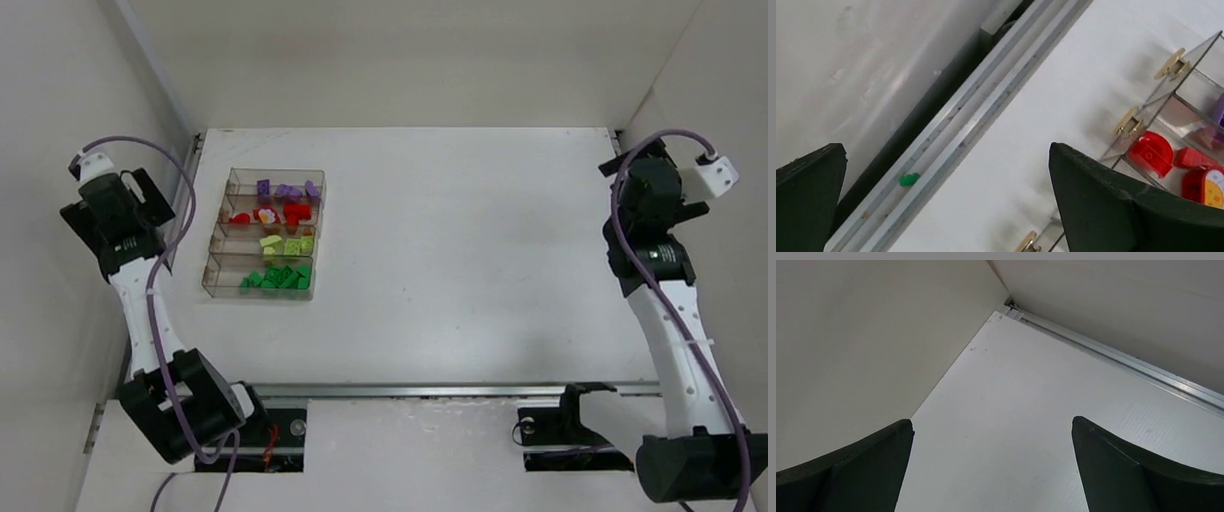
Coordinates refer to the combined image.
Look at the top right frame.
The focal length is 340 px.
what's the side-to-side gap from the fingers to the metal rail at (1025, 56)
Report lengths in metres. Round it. 0.09 m right
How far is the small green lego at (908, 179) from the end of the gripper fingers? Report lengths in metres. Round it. about 0.25 m
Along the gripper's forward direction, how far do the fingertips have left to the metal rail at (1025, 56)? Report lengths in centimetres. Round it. about 22 cm
